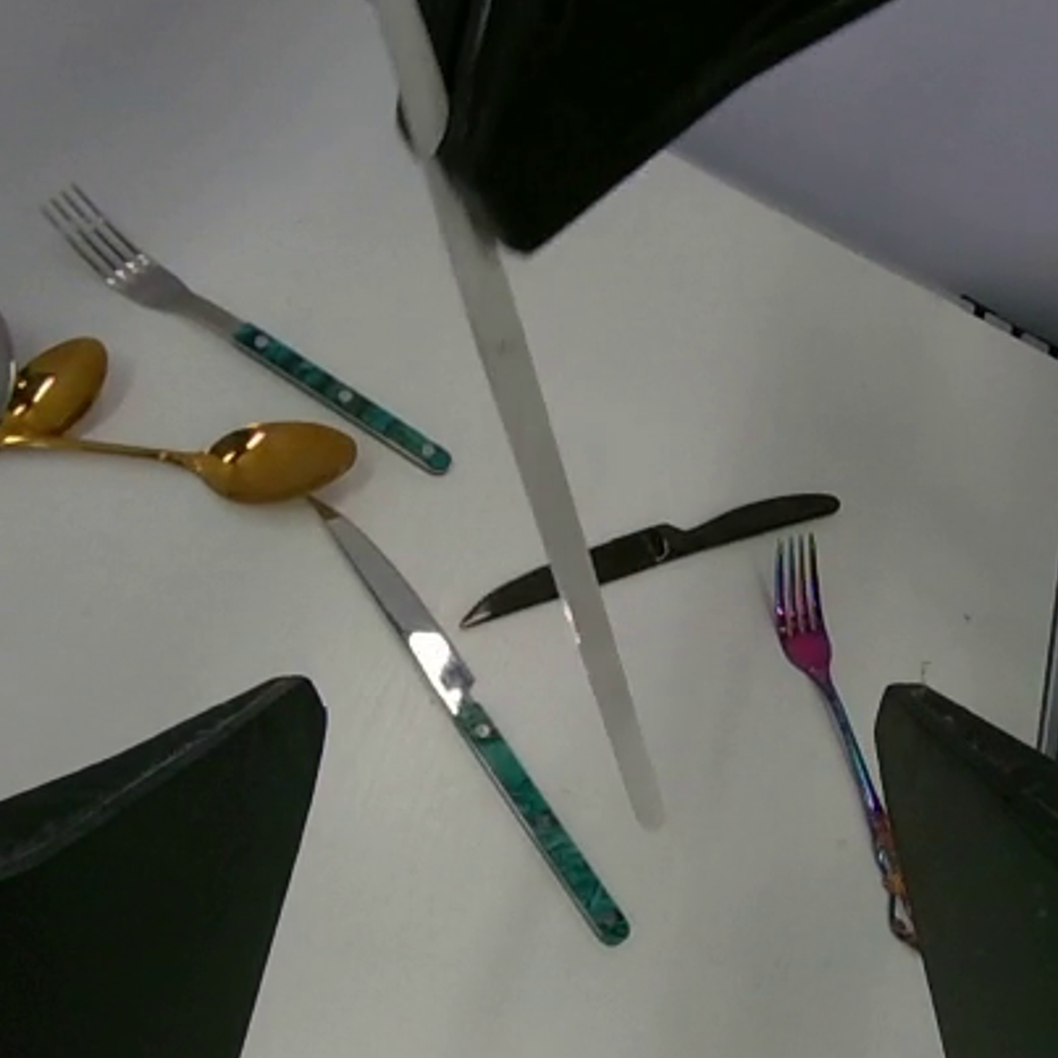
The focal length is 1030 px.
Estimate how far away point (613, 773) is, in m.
0.448
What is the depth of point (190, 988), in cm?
10.8
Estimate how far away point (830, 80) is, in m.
0.607
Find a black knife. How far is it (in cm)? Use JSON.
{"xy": [657, 544], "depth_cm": 50.3}
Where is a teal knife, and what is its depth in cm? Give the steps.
Location: (413, 620)
Edge pixels: (345, 518), (618, 942)
Size in the image = √((618 − 345)² + (942 − 518)²) = 504 px
Actual size ≈ 21.6 cm
Distance from the camera = focal length × actual size / size in the image = 1030 × 21.6 / 504 = 44.1 cm
